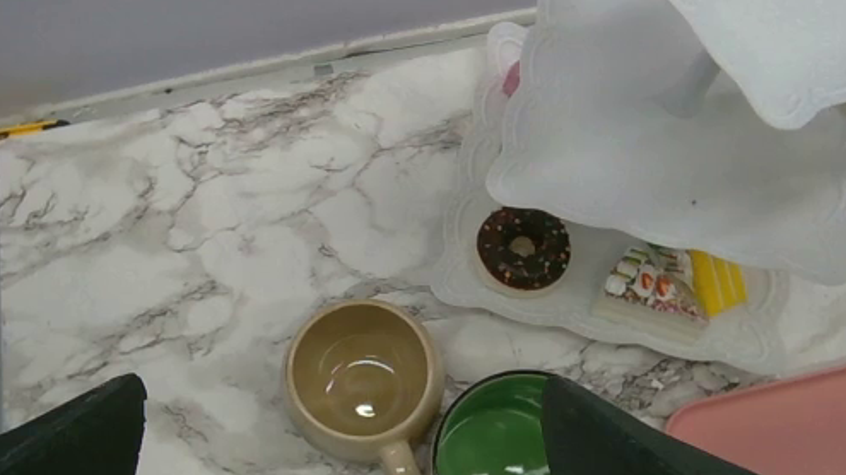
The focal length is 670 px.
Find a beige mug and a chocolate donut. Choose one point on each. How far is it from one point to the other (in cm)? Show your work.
Beige mug: pixel (363, 363), depth ≈ 46.1 cm
Chocolate donut: pixel (523, 246), depth ≈ 48.3 cm
Difference in the image plane ≈ 14.1 cm
Depth difference = 48.3 − 46.1 = 2.2 cm
Distance = √(difference in the image plane² + depth difference²) = √(14.1² + 2.2²) = 14.3 cm
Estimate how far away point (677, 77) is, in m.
0.383
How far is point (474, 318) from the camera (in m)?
0.488
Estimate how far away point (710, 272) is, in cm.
46.4
